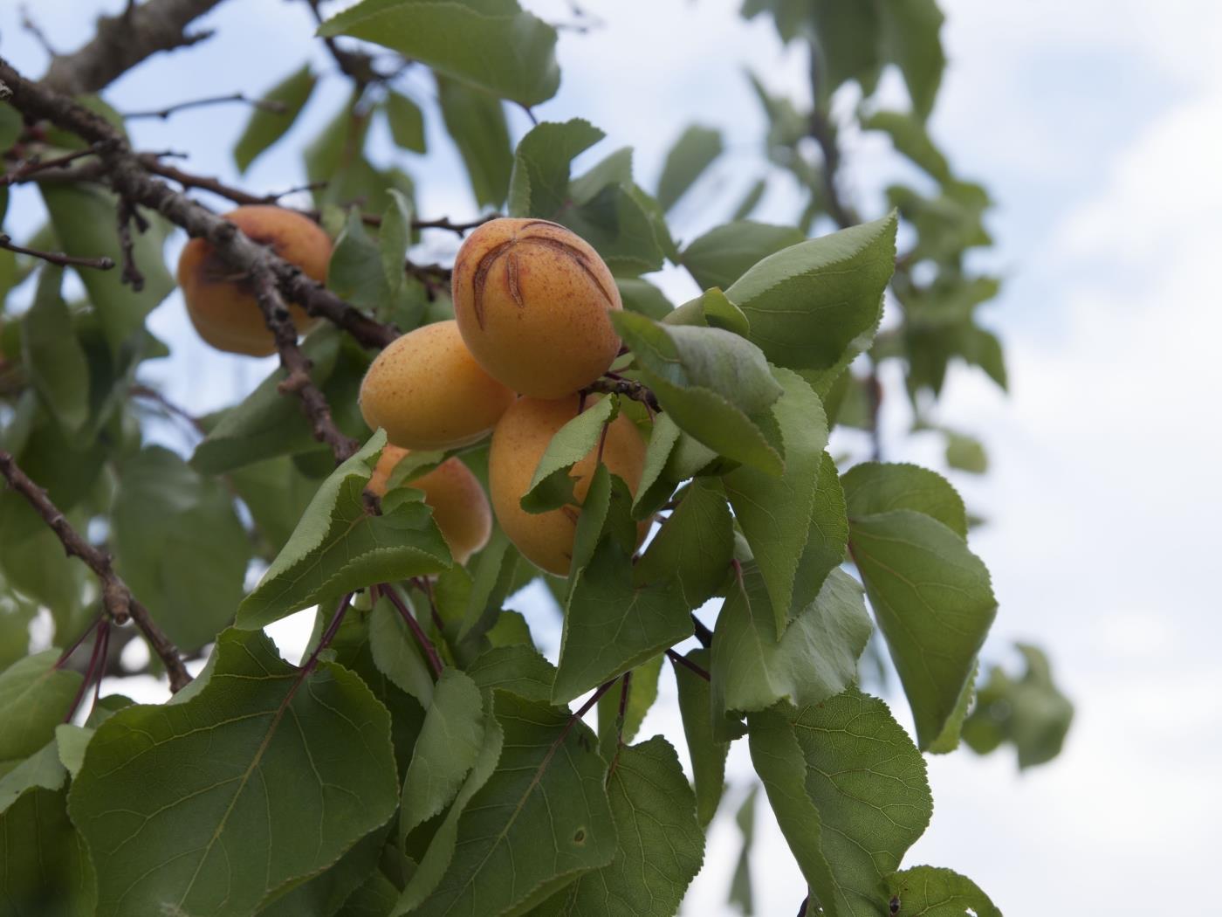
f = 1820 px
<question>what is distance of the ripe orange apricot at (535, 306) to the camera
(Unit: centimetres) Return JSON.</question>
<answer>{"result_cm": 49.2}</answer>
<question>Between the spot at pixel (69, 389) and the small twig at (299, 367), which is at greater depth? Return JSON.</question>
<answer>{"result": "spot at pixel (69, 389)"}</answer>
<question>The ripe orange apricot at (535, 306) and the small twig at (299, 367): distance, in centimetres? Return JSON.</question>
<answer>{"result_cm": 13.8}</answer>
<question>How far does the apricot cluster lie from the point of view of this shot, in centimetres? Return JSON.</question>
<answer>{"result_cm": 51.0}</answer>
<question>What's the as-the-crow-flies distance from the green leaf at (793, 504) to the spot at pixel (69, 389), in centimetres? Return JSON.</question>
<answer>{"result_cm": 39.6}</answer>
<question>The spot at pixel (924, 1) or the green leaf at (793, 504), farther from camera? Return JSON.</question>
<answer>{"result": "spot at pixel (924, 1)"}</answer>
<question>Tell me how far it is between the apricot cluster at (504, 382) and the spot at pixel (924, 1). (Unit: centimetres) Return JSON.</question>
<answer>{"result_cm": 47.4}</answer>
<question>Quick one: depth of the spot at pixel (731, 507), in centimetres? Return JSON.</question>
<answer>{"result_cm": 47.8}</answer>
